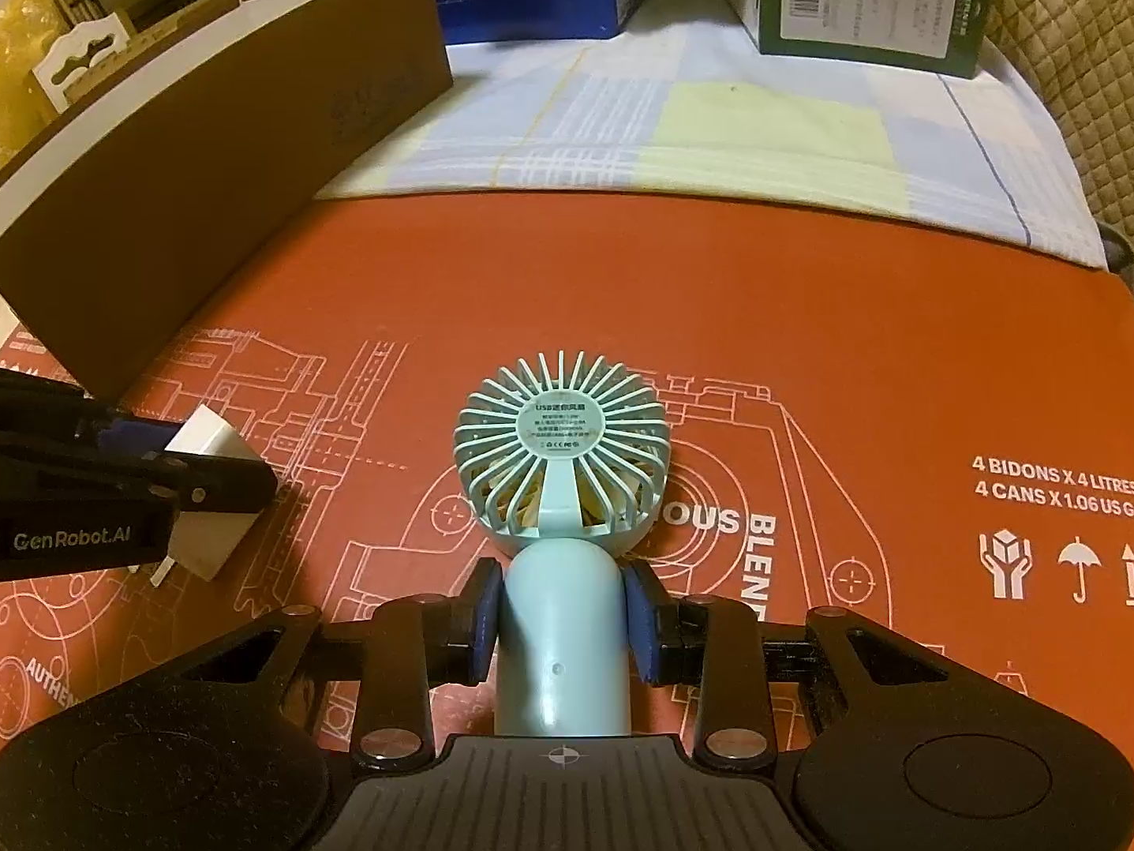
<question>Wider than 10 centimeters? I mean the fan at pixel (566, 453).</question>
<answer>No.</answer>
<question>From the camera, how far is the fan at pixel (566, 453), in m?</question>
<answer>Roughly 0.146 meters.</answer>
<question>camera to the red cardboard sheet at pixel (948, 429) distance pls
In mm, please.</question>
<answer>It's about 191 millimeters away.</answer>
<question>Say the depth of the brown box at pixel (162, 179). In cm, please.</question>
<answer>23.6 centimeters.</answer>
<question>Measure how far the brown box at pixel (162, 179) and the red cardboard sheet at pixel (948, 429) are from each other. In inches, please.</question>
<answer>My estimate is 15.1 inches.</answer>
